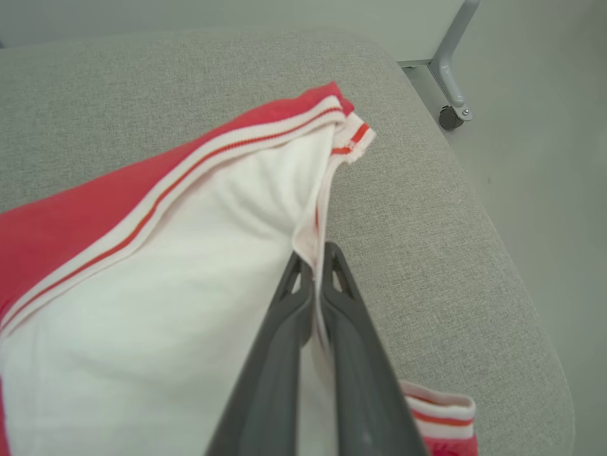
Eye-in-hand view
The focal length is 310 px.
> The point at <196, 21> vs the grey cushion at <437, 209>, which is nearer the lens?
the grey cushion at <437, 209>
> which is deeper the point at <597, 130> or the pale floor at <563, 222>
the point at <597, 130>
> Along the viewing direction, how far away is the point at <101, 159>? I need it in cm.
22.7 centimetres
